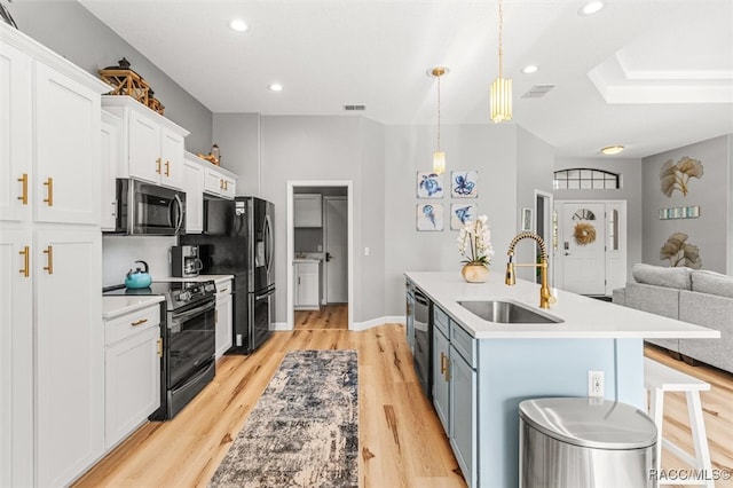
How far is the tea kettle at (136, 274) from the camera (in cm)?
279.1
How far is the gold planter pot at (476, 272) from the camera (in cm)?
310.7
